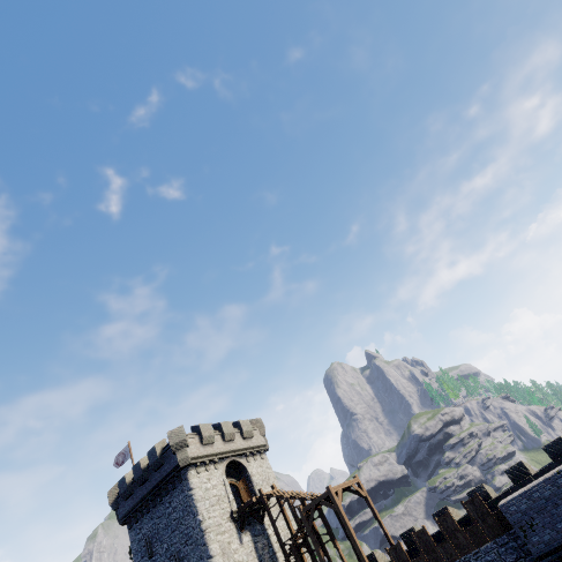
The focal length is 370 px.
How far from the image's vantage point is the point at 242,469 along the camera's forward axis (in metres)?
35.4

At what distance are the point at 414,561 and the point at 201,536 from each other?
15.8 m

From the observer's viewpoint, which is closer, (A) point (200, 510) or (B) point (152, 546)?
(A) point (200, 510)

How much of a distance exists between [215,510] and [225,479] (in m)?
2.81

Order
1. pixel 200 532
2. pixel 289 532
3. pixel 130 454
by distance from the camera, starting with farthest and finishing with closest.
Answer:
pixel 130 454
pixel 289 532
pixel 200 532

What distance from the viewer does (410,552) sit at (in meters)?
25.3

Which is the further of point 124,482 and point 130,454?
point 130,454

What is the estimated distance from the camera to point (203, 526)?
2872 centimetres

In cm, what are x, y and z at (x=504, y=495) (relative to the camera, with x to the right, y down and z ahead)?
(1424, 1349, 2250)

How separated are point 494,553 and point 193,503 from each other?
21434 mm

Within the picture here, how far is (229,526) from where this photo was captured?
29.9 metres

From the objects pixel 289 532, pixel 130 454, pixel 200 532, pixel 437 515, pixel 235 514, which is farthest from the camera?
pixel 130 454

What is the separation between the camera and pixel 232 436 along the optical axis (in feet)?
117

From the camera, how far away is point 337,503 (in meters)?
24.6

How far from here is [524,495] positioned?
18.8 metres

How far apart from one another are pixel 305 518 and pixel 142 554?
16.3 meters

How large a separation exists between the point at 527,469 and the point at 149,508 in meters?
30.1

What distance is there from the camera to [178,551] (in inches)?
1170

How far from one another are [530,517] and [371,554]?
13.4 meters

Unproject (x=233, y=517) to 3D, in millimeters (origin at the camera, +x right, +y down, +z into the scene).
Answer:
(-3714, 19150, 30331)

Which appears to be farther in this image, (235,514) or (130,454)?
(130,454)

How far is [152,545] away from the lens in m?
31.7

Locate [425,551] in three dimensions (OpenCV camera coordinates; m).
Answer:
(8.74, 16.13, 21.65)
